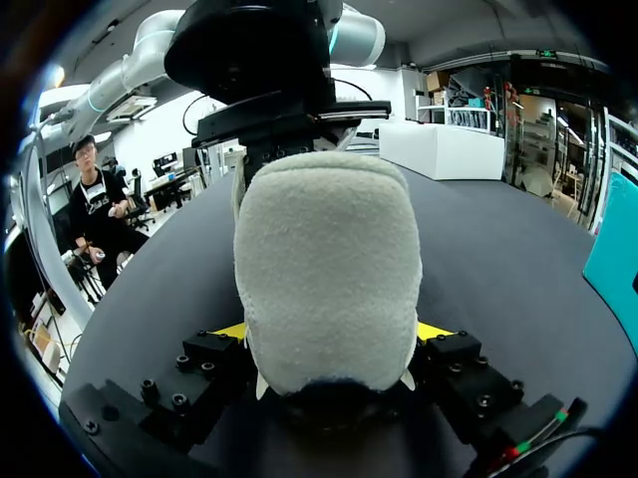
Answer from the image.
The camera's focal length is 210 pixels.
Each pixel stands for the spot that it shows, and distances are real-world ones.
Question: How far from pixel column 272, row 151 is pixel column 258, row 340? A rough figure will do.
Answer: Pixel column 258, row 340 and pixel column 272, row 151 are 0.10 metres apart.

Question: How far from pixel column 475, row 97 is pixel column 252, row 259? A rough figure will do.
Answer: Pixel column 252, row 259 and pixel column 475, row 97 are 3.85 metres apart.

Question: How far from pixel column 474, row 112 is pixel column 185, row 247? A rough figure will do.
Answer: Pixel column 185, row 247 and pixel column 474, row 112 are 3.89 metres apart.

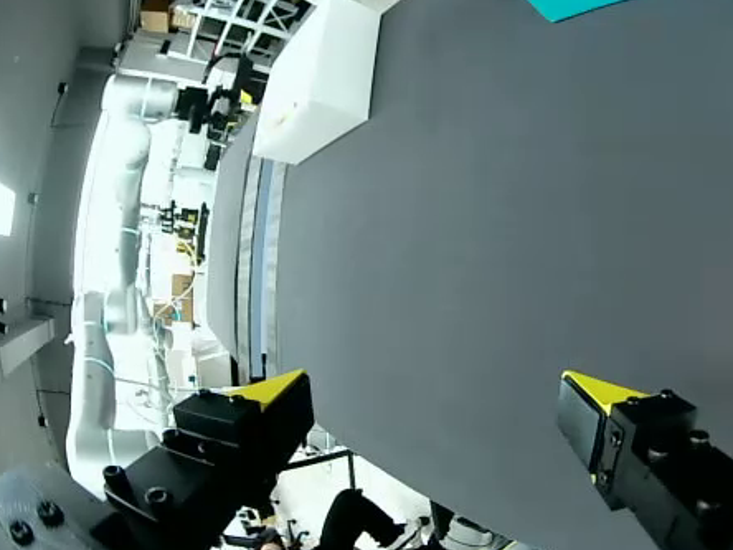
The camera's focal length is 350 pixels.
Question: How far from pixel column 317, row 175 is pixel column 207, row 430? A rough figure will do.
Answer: Pixel column 207, row 430 and pixel column 317, row 175 are 0.81 metres apart.

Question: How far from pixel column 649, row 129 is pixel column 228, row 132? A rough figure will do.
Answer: Pixel column 228, row 132 and pixel column 649, row 129 are 4.00 metres apart.

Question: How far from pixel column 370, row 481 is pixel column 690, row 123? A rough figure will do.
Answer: Pixel column 690, row 123 and pixel column 370, row 481 are 2.32 metres apart.

